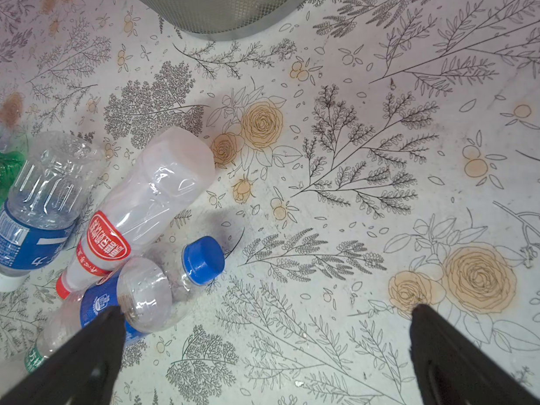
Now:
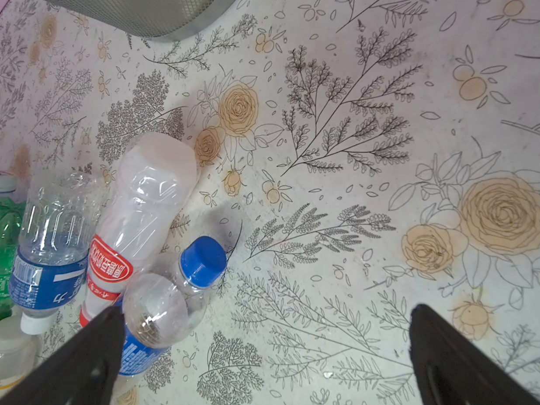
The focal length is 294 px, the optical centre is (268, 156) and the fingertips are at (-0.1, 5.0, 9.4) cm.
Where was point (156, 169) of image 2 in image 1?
[181, 166]
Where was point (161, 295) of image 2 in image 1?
[153, 282]
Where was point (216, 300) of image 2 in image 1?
[203, 296]
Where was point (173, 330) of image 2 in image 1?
[161, 318]
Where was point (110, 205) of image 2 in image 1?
[117, 184]
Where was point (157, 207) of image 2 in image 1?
[172, 200]
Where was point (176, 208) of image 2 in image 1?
[186, 204]
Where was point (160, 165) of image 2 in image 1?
[185, 164]
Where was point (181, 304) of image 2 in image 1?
[169, 294]
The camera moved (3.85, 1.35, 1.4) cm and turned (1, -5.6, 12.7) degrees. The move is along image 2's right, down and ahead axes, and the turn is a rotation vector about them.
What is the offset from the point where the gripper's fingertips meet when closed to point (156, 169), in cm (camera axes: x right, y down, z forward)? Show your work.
Same point in image 1: (181, 166)
Lens distortion: small
Corrected for the turn = (181, 166) rotated by (-1, 5.6, -12.7) degrees = (216, 186)
Disparity in x = 216 - 156 = 60 px
Pixels from centre = 216 - 268 = -52 px
Depth = (focal length · move right - pixels from centre · move ahead) / disparity = (294 · 3.85 - (-52) · 1.4) / 60 = (1131.9 - (-72.8)) / 60 = 1204.7 / 60 = 20.1 cm
Right of the camera = (x - centre x) · depth / focal length = (156 - 268) · 20.1 / 294 = -7.7 cm
Down from the camera = (y - centre y) · depth / focal length = (169 - 156) · 20.1 / 294 = 0.9 cm
Offset = (right, down, depth) - fingertips = (-7.7, 0.9, 20.1) - (-0.1, 5.0, 9.4) = (-7.6, -4.1, 10.7) cm
Between the fingers? no
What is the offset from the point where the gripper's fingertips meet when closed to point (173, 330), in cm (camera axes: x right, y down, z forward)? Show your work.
Same point in image 1: (161, 318)
Lens distortion: small
Corrected for the turn = (161, 318) rotated by (-1, 5.6, -12.7) degrees = (229, 337)
Disparity in x = 229 - 173 = 56 px
Pixels from centre = 229 - 268 = -39 px
Depth = (focal length · move right - pixels from centre · move ahead) / disparity = (294 · 3.85 - (-39) · 1.4) / 56 = (1131.9 - (-54.6)) / 56 = 1186.5 / 56 = 21.2 cm
Right of the camera ≈ -6.8 cm
Down from the camera ≈ 11.8 cm
Offset = (right, down, depth) - fingertips = (-6.8, 11.8, 21.2) - (-0.1, 5.0, 9.4) = (-6.7, 6.8, 11.8) cm
Between the fingers? no
